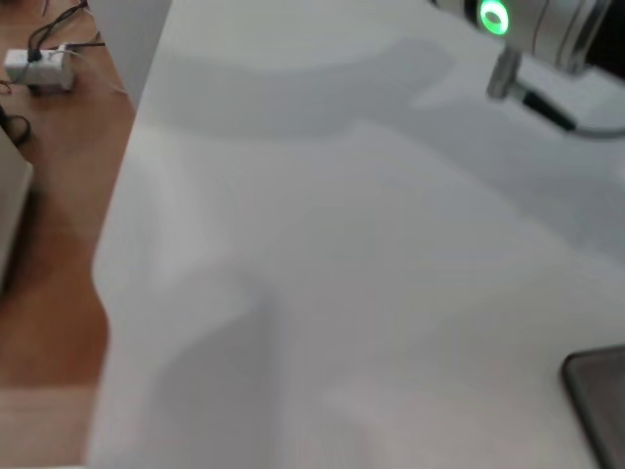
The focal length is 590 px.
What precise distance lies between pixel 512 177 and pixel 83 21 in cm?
159.4

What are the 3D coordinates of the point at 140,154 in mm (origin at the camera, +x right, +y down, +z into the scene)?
(-135, -61, 448)

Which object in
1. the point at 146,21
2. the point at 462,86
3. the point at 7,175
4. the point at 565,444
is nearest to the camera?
the point at 565,444

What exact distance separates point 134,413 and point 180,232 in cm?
12.4

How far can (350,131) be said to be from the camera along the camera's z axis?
0.450 m

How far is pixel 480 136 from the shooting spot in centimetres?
43.4

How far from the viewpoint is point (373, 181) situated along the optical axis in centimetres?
42.1

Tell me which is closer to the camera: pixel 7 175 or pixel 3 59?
pixel 7 175

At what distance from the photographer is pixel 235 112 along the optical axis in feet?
1.535

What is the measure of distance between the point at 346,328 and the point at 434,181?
0.127 m

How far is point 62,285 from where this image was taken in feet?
4.009

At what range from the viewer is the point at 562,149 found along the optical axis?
0.418 metres

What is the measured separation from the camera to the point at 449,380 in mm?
335

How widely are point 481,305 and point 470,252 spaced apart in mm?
37

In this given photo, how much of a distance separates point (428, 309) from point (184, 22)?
1.131 feet

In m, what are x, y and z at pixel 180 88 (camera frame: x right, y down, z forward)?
(-0.113, -0.121, 0.486)

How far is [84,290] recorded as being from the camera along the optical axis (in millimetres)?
1212

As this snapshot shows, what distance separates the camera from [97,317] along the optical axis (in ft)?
3.861

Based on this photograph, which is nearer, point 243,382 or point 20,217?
point 243,382

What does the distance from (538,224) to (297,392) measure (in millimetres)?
186

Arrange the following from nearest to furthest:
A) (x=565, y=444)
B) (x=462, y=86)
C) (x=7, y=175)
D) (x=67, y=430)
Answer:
(x=565, y=444) < (x=462, y=86) < (x=67, y=430) < (x=7, y=175)

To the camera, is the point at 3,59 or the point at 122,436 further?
the point at 3,59

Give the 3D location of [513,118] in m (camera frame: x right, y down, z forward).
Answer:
(0.144, -0.087, 0.440)
